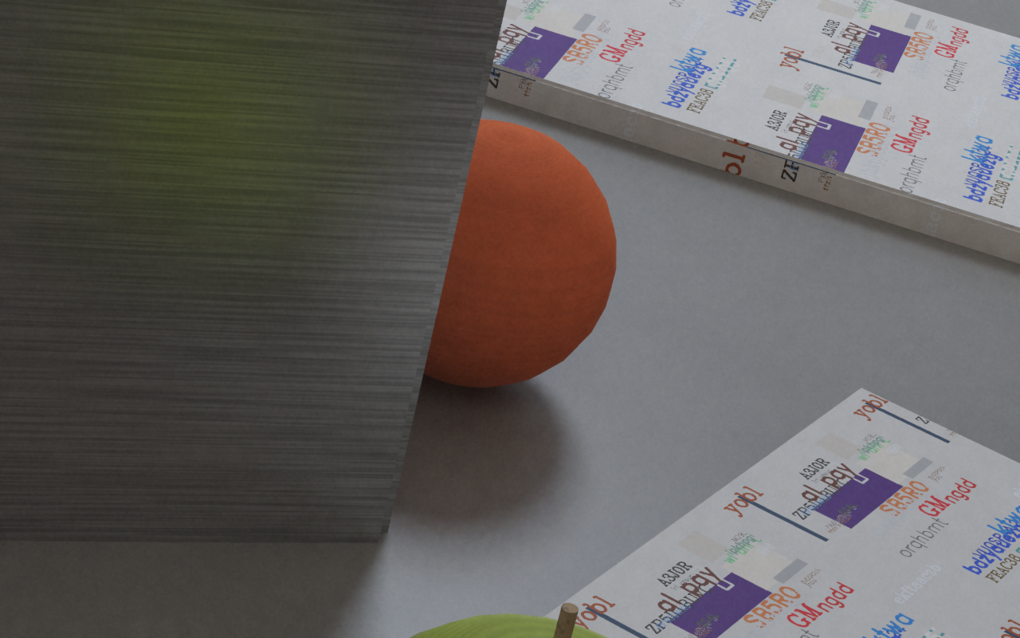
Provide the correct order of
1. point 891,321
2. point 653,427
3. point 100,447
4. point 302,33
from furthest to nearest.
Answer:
point 891,321 > point 653,427 > point 100,447 > point 302,33

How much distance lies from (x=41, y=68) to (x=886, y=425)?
0.651ft

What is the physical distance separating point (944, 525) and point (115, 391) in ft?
0.53

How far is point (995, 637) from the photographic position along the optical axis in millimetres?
490

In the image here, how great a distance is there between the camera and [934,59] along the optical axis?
796mm

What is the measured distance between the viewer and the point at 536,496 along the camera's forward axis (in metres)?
0.55

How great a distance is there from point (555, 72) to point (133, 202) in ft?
0.90

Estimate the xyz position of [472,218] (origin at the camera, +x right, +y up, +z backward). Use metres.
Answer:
(-0.008, 0.020, -0.546)

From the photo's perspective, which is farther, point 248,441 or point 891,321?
point 891,321

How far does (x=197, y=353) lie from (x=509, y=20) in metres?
0.29

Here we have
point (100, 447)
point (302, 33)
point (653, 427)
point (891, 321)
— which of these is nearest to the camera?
point (302, 33)

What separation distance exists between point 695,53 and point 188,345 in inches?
12.07

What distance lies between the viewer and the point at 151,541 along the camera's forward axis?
503 mm

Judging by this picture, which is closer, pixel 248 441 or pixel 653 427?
pixel 248 441

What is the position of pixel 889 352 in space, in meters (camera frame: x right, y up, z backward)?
(0.090, -0.008, -0.639)

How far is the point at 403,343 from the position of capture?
0.50 metres

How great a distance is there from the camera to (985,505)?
1.750 ft

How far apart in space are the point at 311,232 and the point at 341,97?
2.6cm

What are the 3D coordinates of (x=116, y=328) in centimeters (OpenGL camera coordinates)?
(-7.0, -0.2, -47.7)

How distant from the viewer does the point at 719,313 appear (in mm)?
638

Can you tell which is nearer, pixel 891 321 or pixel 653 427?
pixel 653 427

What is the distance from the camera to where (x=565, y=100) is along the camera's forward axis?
71.8 centimetres

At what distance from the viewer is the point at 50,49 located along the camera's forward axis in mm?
447
